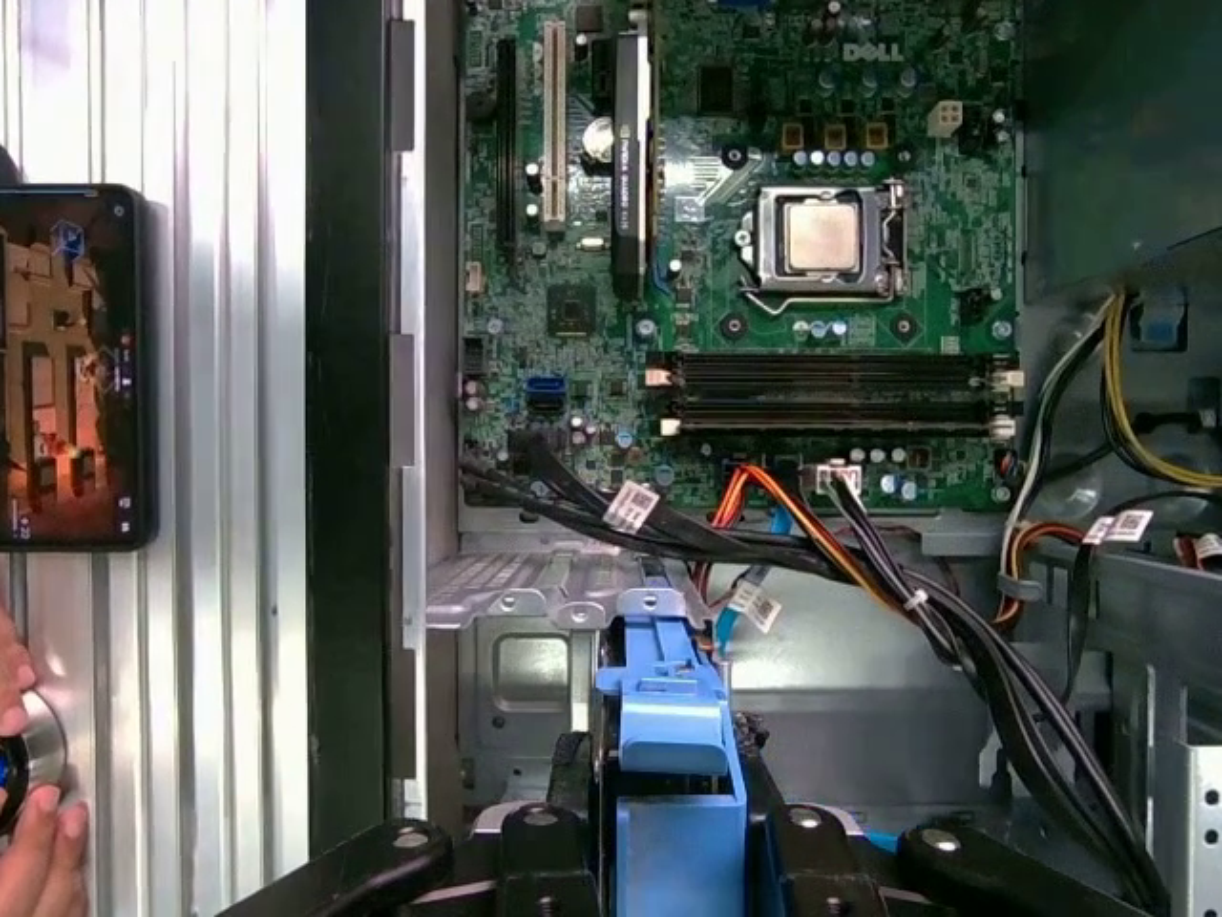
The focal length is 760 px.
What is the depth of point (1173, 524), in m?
0.307
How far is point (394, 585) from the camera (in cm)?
18.0
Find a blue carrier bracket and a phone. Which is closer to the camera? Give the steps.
Blue carrier bracket: pixel (669, 755), depth ≈ 12.0 cm
Phone: pixel (67, 365), depth ≈ 33.9 cm
Depths: 12.0 < 33.9
Closer: blue carrier bracket
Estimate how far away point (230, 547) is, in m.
0.354
